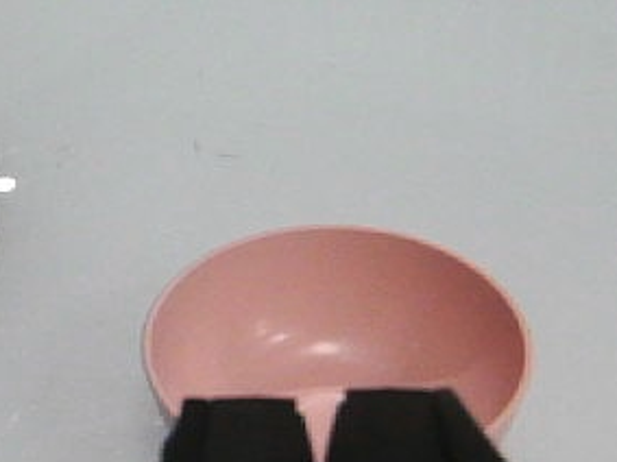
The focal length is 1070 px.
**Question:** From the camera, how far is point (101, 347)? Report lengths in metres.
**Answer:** 0.456 m

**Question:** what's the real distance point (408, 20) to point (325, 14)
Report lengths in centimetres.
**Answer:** 6.0 cm

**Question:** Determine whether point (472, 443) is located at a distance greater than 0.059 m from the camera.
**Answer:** yes

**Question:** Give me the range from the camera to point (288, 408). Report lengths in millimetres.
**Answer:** 111 mm

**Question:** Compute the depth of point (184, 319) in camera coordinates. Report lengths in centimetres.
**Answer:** 39.1 cm

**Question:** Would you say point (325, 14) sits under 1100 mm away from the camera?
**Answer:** yes

